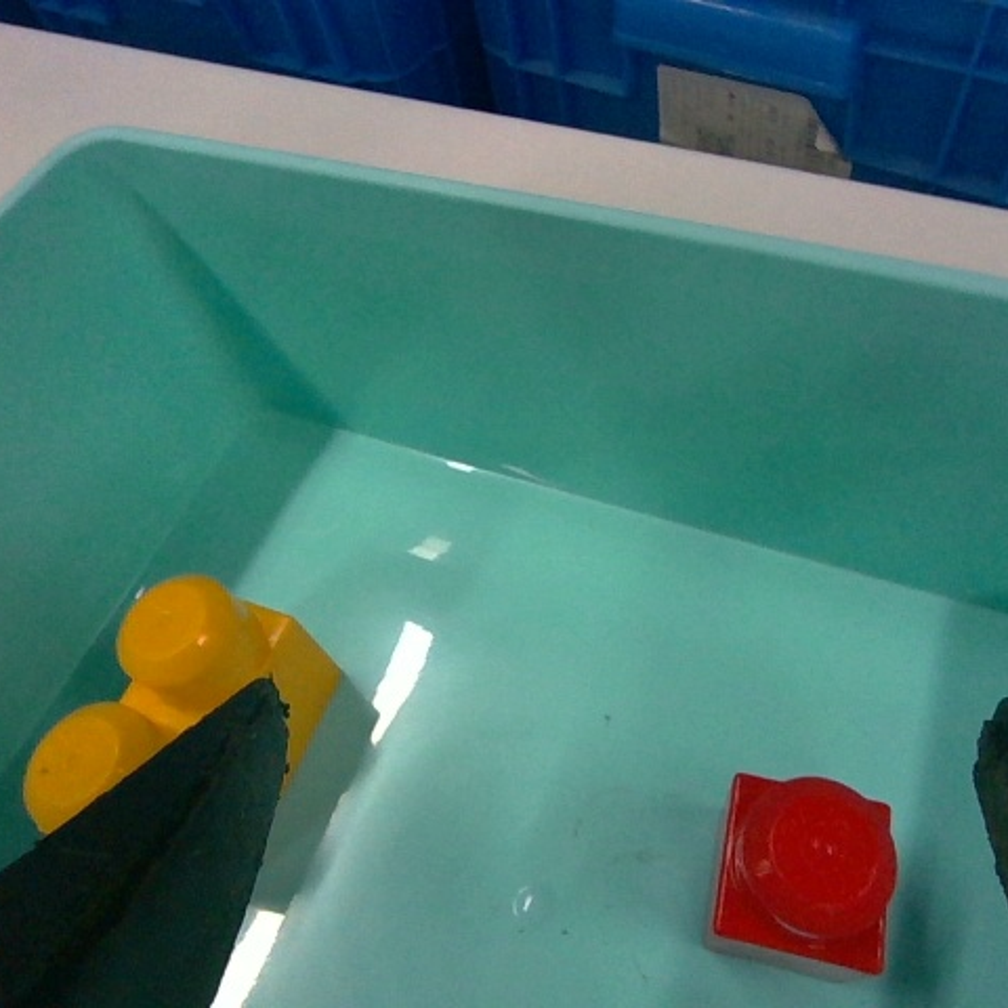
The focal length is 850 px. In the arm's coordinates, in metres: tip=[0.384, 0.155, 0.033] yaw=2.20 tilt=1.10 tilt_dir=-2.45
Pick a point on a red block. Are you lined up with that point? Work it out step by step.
Red block: at (809, 870)
Spot straight below the gripper: (646, 889)
Error right in the picture ≈ 0.029 m
Error up in the picture ≈ -0.006 m (as if seen from straight overhead; perspective puts the point's pixel above the landing spot)
Picture right, in the arm's axes = (cos(yaw), sin(yaw)) = (cos(2.20), sin(2.20)) = (-0.589, 0.808)
Picture up, in the arm's axes = (-sin(yaw), cos(yaw)) = (-0.808, -0.589)
Move = error right × picture right + error up × picture up = 0.029 × (-0.589, 0.808) + (-0.006) × (-0.808, -0.589) = (-0.012, 0.027) m
New position = tip + move = (0.384, 0.155) + (-0.012, 0.027) = (0.372, 0.182) m
Length of the move = √((-0.012)² + 0.027²) = 0.030 m
Lined up (within 0.02 m)? 0.030 ≥ 0.02, so no
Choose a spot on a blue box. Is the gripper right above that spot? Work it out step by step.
Blue box: at (563, 316)
Spot straight below the gripper: (646, 889)
Error right in the picture ≈ -0.012 m
Error up in the picture ≈ 0.109 m
Picture right, in the arm's axes = (cos(yaw), sin(yaw)) = (cos(2.20), sin(2.20)) = (-0.589, 0.808)
Picture up, in the arm's axes = (-sin(yaw), cos(yaw)) = (-0.808, -0.589)
Move = error right × picture right + error up × picture up = -0.012 × (-0.589, 0.808) + 0.109 × (-0.808, -0.589) = (-0.081, -0.074) m
New position = tip + move = (0.384, 0.155) + (-0.081, -0.074) = (0.303, 0.081) m
Length of the move = √((-0.081)² + (-0.074)²) = 0.110 m
Lined up (within 0.02 m)? 0.110 ≥ 0.02, so no
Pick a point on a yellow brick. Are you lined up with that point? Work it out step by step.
Yellow brick: at (187, 681)
Spot straight below the gripper: (646, 889)
Error right in the picture ≈ -0.094 m
Error up in the picture ≈ 0.032 m
Picture right, in the arm's axes = (cos(yaw), sin(yaw)) = (cos(2.20), sin(2.20)) = (-0.589, 0.808)
Picture up, in the arm's axes = (-sin(yaw), cos(yaw)) = (-0.808, -0.589)
Move = error right × picture right + error up × picture up = -0.094 × (-0.589, 0.808) + 0.032 × (-0.808, -0.589) = (0.030, -0.095) m
New position = tip + move = (0.384, 0.155) + (0.030, -0.095) = (0.414, 0.060) m
Length of the move = √(0.030² + (-0.095)²) = 0.100 m
Lined up (within 0.02 m)? 0.100 ≥ 0.02, so no
